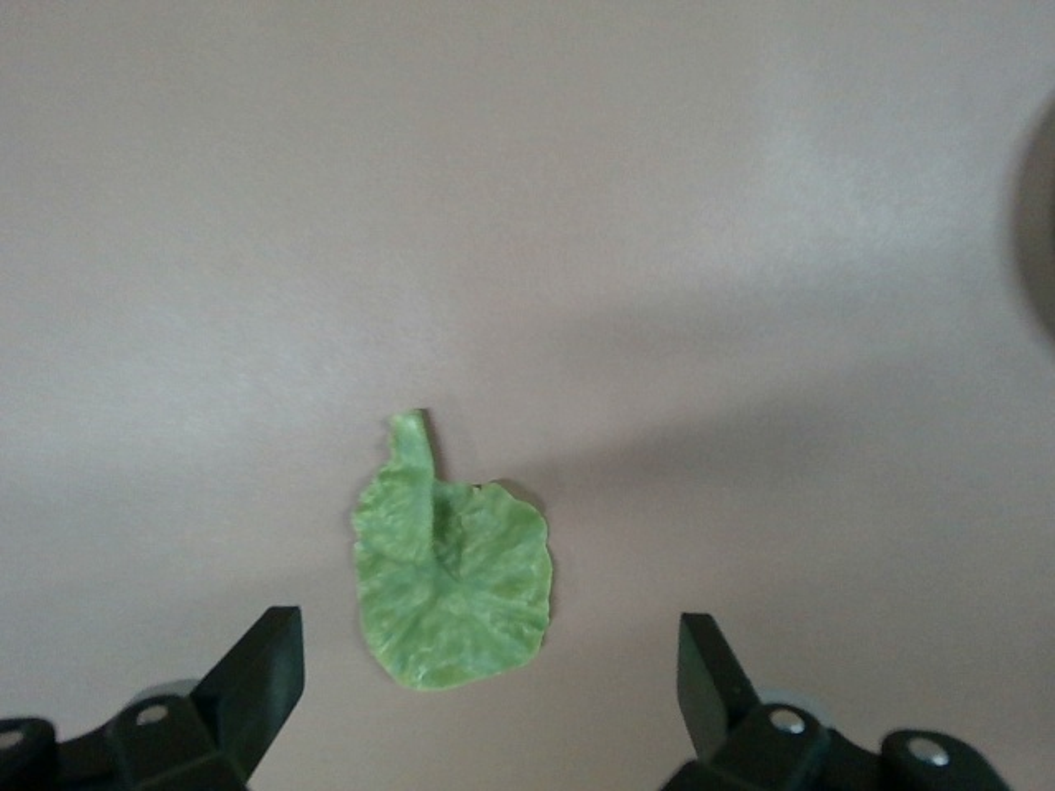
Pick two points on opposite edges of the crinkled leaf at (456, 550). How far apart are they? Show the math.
Physical size ≈ 9.8 cm
Edges: (355, 550), (546, 550)
Size in the image = 546 − 355 = 191 px
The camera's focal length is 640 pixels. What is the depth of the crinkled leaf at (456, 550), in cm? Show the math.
Distance from the camera = focal length × physical size ÷ size in the image = 640 × 9.8 ÷ 191 = 32.8 cm
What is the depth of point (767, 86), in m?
0.326
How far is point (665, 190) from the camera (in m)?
0.325
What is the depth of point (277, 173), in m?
0.313
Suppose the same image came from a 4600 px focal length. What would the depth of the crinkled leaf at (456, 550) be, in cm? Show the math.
Distance from the camera = focal length × physical size ÷ size in the image = 4600 × 9.8 ÷ 191 = 236.0 cm
